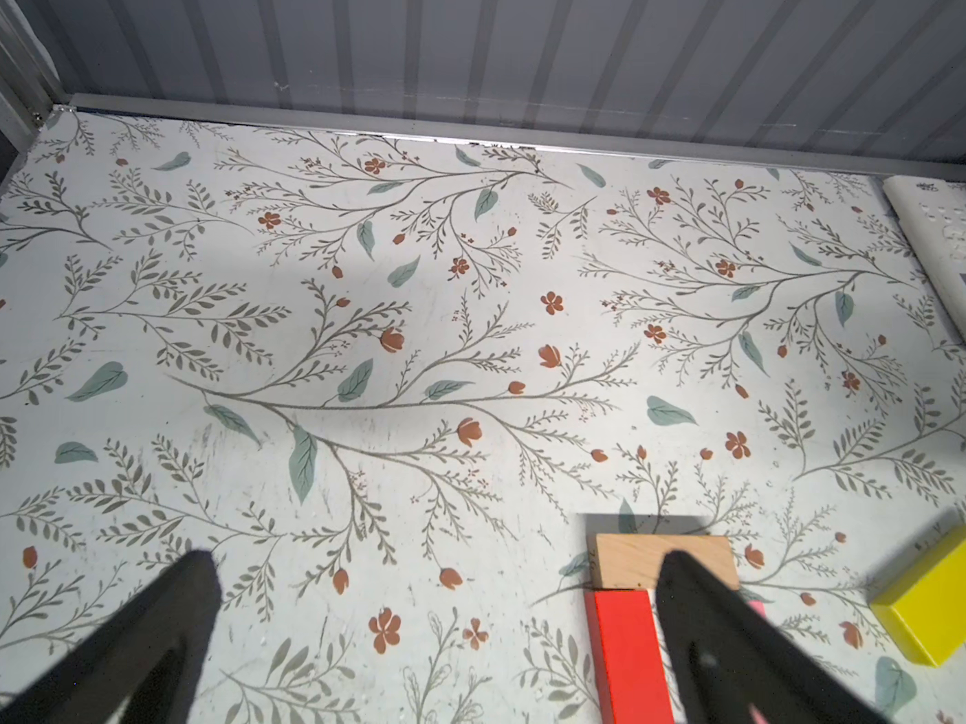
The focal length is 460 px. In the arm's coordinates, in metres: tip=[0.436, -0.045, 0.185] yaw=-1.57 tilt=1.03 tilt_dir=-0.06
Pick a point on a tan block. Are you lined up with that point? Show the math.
Tan block: pixel (625, 559)
Spot straight below the gripper: (400, 598)
Gap right in the image ~ 0.117 m
Gap up in the image ~ 0.016 m
Image right, in the arm's axes = (cos(yaw), sin(yaw)) = (cos(-1.57), sin(-1.57)) = (0.001, -1.000)
Image up, in the arm's axes = (-sin(yaw), cos(yaw)) = (1.000, 0.001)
Move = gap right * image right + gap up * image up = 0.117 * (0.001, -1.000) + 0.016 * (1.000, 0.001) = (0.016, -0.117) m
Goal = tip + move = (0.436, -0.045) + (0.016, -0.117) = (0.452, -0.162) m
Distance to move = sqrt(0.016**2 + (-0.117)**2) = 0.118 m
Lined up (within 0.02 m)? 0.118 >= 0.02, so no
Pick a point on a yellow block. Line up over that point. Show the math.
Yellow block: pixel (964, 576)
Spot straight below the gripper: (400, 598)
Gap right in the image ~ 0.310 m
Gap up in the image ~ 0.009 m
Image right, in the arm's axes = (cos(yaw), sin(yaw)) = (cos(-1.57), sin(-1.57)) = (0.001, -1.000)
Image up, in the arm's axes = (-sin(yaw), cos(yaw)) = (1.000, 0.001)
Move = gap right * image right + gap up * image up = 0.310 * (0.001, -1.000) + 0.009 * (1.000, 0.001) = (0.009, -0.310) m
Goal = tip + move = (0.436, -0.045) + (0.009, -0.310) = (0.445, -0.355) m
Distance to move = sqrt(0.009**2 + (-0.310)**2) = 0.310 m
Lined up before the move (within 0.02 m)? 0.310 >= 0.02, so no
